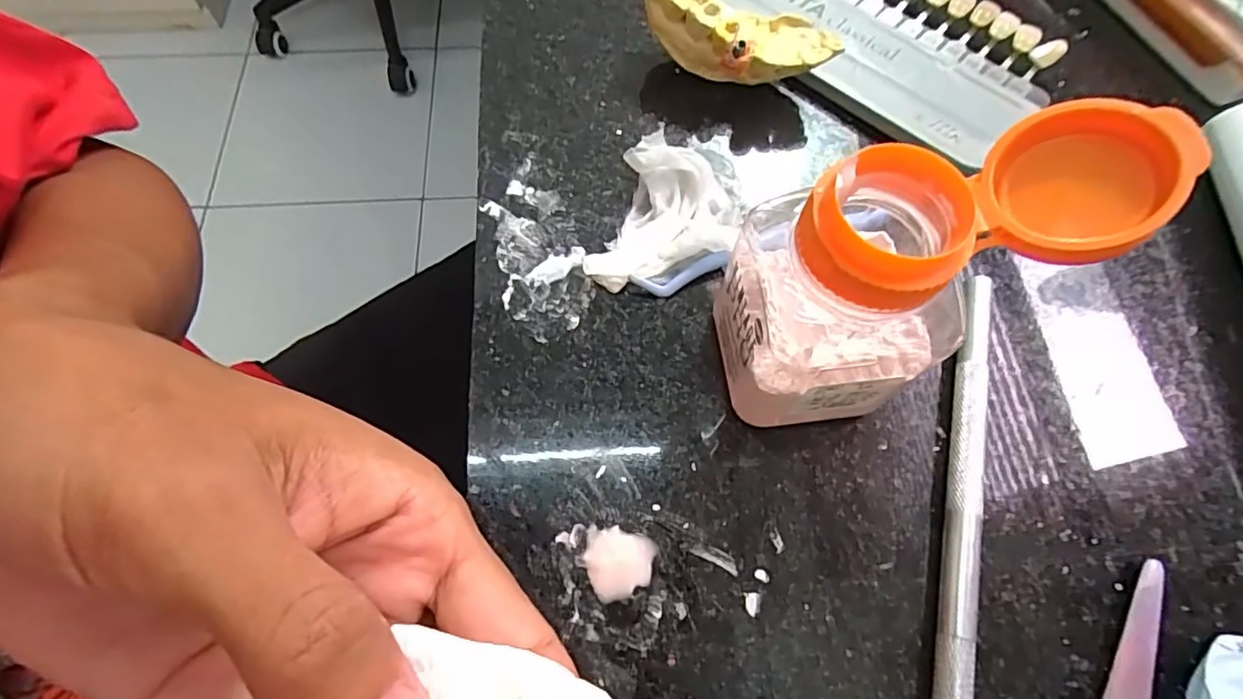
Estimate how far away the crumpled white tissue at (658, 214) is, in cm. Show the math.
Endpoints: (583, 272), (740, 213)
Physical size ≈ 5.0 cm
Size in the image = √((740 − 583)² + (272 − 213)²) = 168 px
Focal length ≈ 580 px
Distance from the camera = focal length × physical size / size in the image = 580 × 5.0 / 168 = 17.3 cm
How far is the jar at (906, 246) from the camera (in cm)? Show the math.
Endpoints: (723, 375), (1186, 113)
Physical size ≈ 11.8 cm
Size in the image = √((1186 − 723)² + (375 − 113)²) = 532 px
Distance from the camera = focal length × physical size / size in the image = 580 × 11.8 / 532 = 12.9 cm
